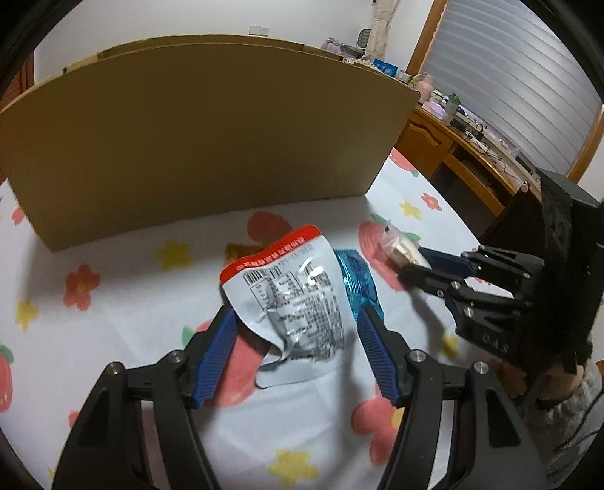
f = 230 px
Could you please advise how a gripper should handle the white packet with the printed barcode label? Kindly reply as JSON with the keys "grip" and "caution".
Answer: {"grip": "Close the fingers gently on opposite sides of the packet", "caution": "Avoid squeezing hard, as the packaging could crumple or tear"}
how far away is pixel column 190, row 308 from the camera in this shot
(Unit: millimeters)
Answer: Roughly 121 mm.
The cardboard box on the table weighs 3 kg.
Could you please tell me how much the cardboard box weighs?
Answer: The cardboard box weighs 3 kg.
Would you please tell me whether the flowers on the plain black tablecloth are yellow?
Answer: The tablecloth is actually white rather than plain black, and it has some yellow flowers as well as red ones.
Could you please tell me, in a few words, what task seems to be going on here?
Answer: Picking up small packaged items
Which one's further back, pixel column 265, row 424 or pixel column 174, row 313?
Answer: I think pixel column 174, row 313.
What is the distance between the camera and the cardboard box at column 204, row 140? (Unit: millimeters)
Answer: About 111 mm.
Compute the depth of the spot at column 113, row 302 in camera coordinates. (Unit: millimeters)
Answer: 105 mm.
